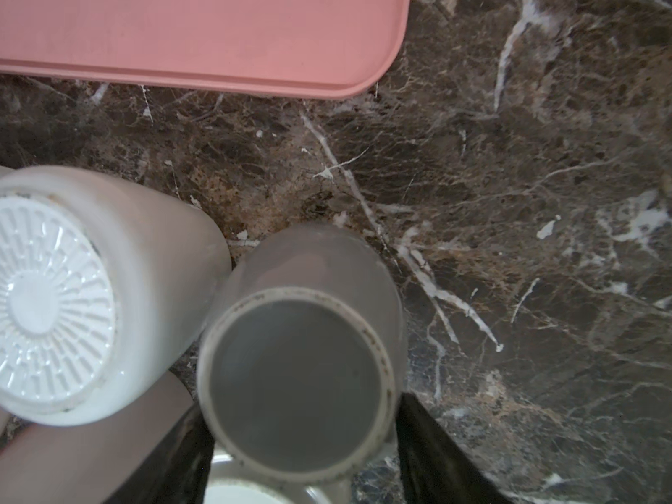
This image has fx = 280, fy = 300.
**Is nudging the mug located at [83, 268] to the left in the camera frame the way to close the gap between it and the gripper?**
no

**If the two vertical halves of the frame changed places, would the mug be found to the left of the centre line?**
no

